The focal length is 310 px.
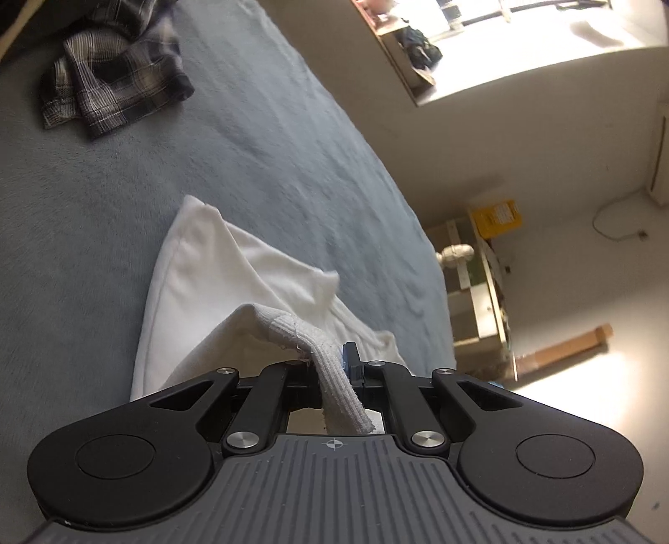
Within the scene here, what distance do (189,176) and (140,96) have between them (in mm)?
87

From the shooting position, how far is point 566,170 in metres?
1.45

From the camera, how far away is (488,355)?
1.45 m

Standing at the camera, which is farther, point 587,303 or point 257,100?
point 587,303

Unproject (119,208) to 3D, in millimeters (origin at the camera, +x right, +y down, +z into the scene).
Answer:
(-145, -44, 171)

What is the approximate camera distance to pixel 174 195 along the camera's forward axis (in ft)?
0.71

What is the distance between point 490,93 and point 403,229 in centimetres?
101.8

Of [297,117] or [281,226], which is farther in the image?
[297,117]

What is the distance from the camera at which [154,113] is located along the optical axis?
0.689 feet

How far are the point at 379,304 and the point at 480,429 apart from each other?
442 mm

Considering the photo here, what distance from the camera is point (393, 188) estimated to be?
2.605ft

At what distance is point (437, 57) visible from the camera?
1.37m

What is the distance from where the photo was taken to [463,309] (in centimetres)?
155.6

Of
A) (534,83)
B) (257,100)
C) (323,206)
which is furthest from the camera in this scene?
(534,83)

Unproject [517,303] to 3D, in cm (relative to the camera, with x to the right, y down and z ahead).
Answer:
(113.3, 17.6, 172.4)

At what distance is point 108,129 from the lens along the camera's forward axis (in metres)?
0.17

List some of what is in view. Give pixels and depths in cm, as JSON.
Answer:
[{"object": "bed", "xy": [84, 209], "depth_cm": 14.7}]

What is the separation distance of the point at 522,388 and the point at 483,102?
1498mm
